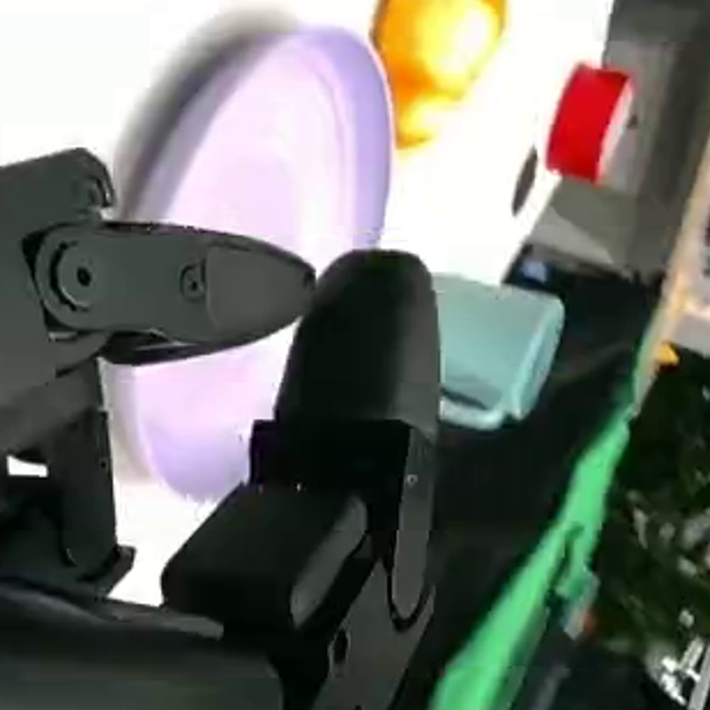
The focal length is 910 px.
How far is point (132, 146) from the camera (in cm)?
29.5
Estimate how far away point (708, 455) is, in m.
4.071
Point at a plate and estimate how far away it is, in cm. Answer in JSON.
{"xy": [263, 204], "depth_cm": 38.4}
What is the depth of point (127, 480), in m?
0.371
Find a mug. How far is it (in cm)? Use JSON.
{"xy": [492, 353], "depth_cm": 56.1}
